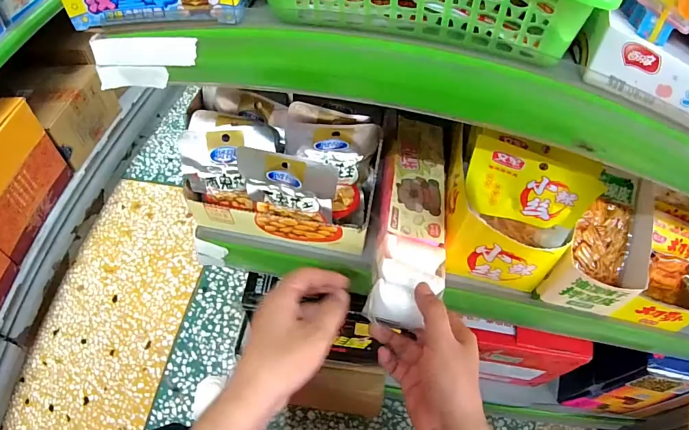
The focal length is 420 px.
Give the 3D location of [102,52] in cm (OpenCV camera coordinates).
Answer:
(-15.4, -11.3, 22.9)

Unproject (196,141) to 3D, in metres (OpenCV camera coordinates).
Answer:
(-0.134, -0.071, 0.369)

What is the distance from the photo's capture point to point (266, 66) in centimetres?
24.5

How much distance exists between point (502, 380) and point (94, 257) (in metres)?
0.967

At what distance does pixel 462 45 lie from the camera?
0.674 feet

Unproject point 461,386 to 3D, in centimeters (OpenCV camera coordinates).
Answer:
(9.3, 12.9, 29.6)

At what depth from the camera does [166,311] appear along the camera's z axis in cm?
87.4

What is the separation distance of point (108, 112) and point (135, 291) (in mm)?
469

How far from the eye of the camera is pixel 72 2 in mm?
203

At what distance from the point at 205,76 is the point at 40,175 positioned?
2.597ft

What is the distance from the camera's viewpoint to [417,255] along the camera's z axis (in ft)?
1.260

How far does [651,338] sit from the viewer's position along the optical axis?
0.429 m

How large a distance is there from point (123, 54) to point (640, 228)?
504mm

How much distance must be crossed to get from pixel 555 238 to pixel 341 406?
58.8cm

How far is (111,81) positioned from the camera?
0.247 meters

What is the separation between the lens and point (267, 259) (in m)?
0.450

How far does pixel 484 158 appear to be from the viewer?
1.035 feet
